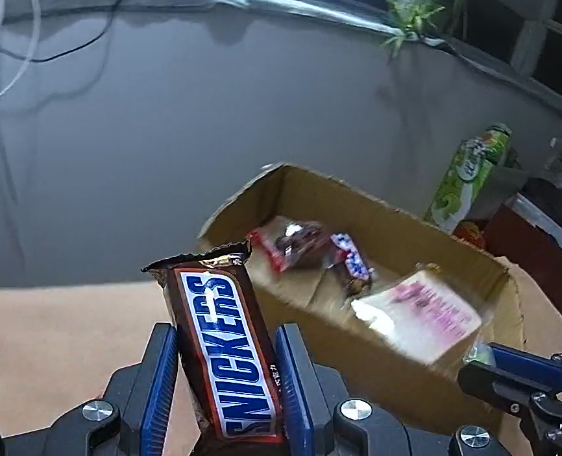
Checking the point at (487, 399) against the point at (294, 337), the farther from the camera turns out to be the point at (487, 399).
The segment joining the point at (207, 316) and the point at (200, 150) has a length of 59 cm.
For the point at (200, 150) versus the point at (207, 316), the deeper object is the point at (200, 150).
